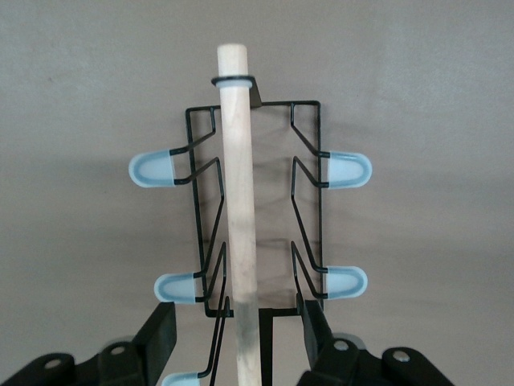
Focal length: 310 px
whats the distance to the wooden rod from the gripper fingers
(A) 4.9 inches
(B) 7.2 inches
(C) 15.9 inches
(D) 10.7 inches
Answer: (A) 4.9 inches
